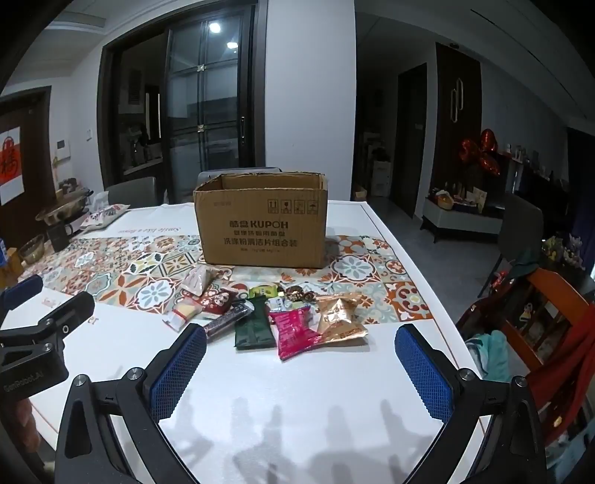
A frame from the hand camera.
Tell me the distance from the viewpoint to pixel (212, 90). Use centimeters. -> 124.0 cm
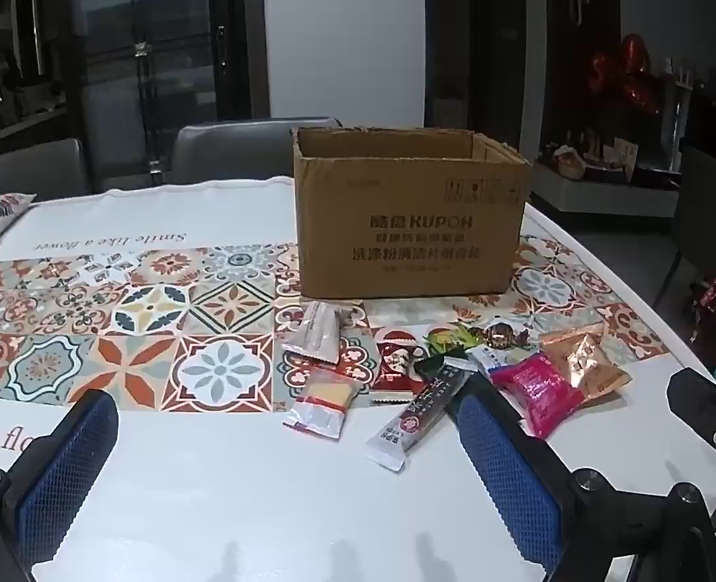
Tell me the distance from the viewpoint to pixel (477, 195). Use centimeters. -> 37.6 cm
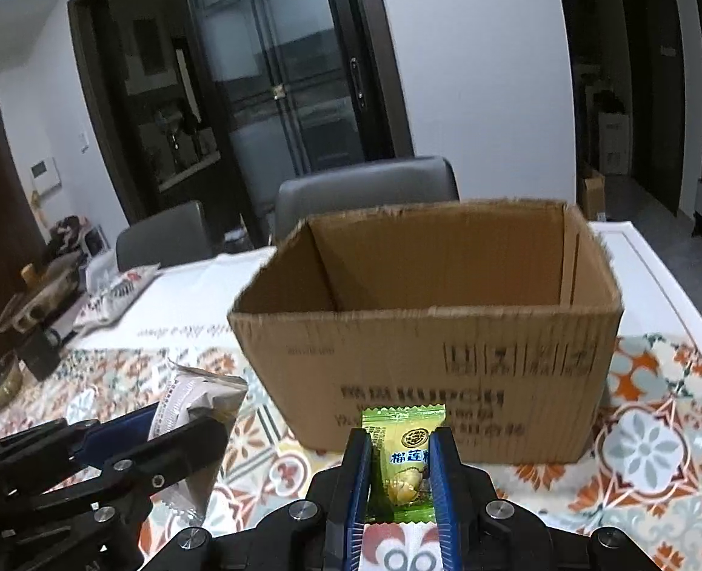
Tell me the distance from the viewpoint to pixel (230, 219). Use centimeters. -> 262.3 cm
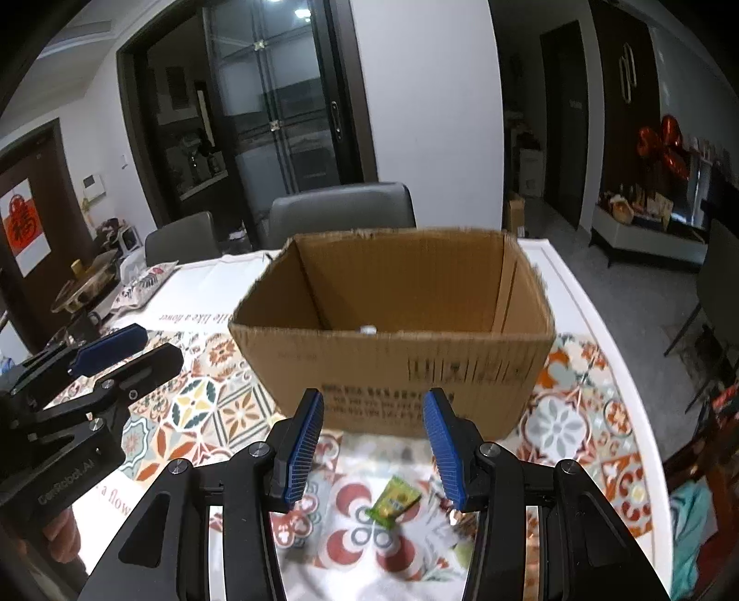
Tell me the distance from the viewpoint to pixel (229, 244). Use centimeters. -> 210.2 cm
